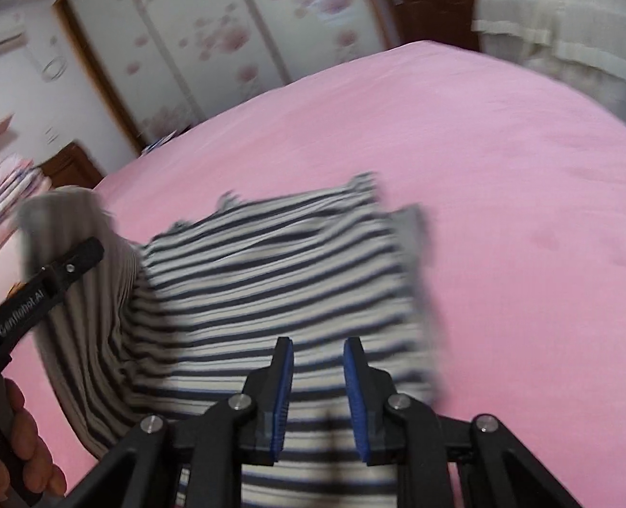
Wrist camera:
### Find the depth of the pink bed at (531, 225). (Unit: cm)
18.4 cm

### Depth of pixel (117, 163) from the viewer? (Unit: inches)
73.5 in

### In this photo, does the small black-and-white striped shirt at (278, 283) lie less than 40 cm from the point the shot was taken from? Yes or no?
Yes

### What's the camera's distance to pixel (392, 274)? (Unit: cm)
19.8 cm

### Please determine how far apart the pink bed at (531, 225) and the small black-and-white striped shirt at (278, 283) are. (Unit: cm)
21.5 cm

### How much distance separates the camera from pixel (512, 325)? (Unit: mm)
144 mm

